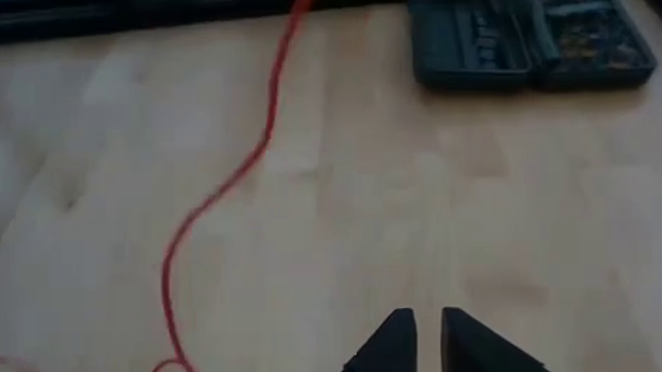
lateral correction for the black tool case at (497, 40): Right.
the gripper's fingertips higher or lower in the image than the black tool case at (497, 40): Lower.
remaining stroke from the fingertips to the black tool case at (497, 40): 32 cm.
